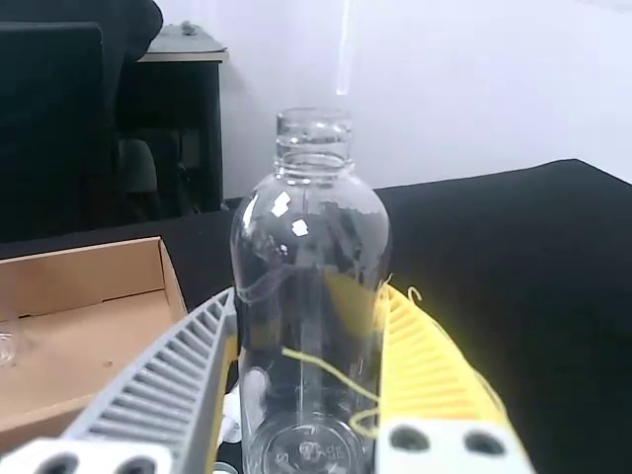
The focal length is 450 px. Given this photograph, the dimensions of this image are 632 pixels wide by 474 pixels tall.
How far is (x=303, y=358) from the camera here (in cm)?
11.1

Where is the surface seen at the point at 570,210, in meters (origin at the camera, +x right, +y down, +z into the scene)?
(0.356, -0.027, 0.606)

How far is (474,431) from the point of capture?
3.01 inches

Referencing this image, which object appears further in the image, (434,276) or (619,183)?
(619,183)

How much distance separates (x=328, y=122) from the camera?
0.10 m

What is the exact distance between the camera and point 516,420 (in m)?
0.30

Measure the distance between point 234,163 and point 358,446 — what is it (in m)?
1.58

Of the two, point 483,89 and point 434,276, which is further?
point 483,89

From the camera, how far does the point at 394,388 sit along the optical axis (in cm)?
9.1

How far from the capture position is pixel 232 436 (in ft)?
0.92

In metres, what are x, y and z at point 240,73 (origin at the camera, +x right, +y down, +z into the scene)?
(-0.218, -0.531, 1.522)

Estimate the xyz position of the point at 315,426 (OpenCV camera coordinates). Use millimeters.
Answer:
(3, 50, 115)

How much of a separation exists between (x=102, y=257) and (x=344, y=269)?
33.1 cm

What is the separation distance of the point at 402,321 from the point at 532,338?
32.0 centimetres

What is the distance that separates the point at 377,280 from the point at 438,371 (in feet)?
0.09

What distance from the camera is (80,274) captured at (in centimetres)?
38.0

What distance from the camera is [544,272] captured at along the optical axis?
18.43 inches

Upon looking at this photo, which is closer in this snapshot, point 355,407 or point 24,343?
point 355,407

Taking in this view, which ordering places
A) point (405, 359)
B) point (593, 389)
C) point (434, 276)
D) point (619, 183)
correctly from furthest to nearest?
point (619, 183) → point (434, 276) → point (593, 389) → point (405, 359)

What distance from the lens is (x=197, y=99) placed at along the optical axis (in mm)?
1379

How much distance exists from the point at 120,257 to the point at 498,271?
0.37 metres

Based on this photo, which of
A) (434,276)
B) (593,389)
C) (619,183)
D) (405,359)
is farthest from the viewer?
(619,183)

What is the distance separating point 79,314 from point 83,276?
0.03 metres
